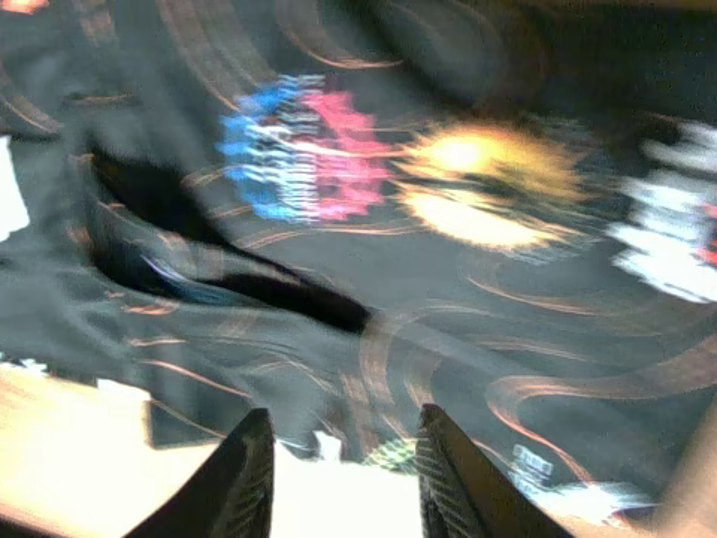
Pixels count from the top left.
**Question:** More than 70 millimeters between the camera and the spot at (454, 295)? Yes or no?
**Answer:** yes

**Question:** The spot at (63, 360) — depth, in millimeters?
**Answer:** 196 millimeters

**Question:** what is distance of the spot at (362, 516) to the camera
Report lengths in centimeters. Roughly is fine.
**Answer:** 23 centimeters

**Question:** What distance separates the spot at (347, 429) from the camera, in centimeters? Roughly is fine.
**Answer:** 18 centimeters

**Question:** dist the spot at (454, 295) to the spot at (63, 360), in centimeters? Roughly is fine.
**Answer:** 16 centimeters

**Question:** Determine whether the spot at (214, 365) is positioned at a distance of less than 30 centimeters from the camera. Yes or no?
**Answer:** yes

